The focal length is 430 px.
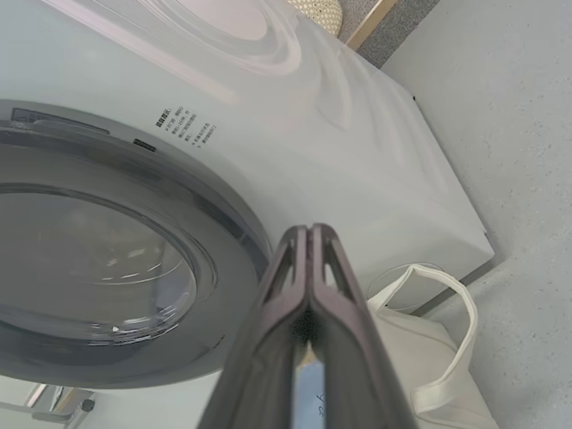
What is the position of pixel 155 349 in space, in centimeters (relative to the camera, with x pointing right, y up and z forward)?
(-17.9, -18.4, 61.2)

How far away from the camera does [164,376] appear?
2.101ft

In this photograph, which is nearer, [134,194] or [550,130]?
[134,194]

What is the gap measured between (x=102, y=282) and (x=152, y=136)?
1.007 feet

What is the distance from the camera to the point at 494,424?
48.2 centimetres

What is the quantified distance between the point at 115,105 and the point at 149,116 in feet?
0.095

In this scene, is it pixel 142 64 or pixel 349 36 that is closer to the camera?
pixel 142 64

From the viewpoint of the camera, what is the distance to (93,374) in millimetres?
640

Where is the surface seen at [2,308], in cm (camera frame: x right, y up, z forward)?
(-38.0, -12.5, 59.6)

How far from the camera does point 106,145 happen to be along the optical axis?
359 millimetres

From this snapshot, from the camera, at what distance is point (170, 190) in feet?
1.270

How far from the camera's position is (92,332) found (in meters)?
0.636

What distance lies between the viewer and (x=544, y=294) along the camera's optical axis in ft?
1.671

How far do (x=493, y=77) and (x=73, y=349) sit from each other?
79.2 cm

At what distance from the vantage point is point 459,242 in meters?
0.529

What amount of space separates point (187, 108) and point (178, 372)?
0.413 metres

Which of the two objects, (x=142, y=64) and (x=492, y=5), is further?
(x=492, y=5)

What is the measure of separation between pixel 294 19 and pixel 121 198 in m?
0.404

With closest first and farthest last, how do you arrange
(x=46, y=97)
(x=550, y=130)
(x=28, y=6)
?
1. (x=28, y=6)
2. (x=46, y=97)
3. (x=550, y=130)

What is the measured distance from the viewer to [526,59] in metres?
0.658

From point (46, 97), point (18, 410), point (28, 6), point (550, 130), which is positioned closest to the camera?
point (28, 6)

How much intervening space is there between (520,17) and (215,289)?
2.247 ft

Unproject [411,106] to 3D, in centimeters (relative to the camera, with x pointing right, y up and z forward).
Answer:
(23.2, 20.1, 76.7)
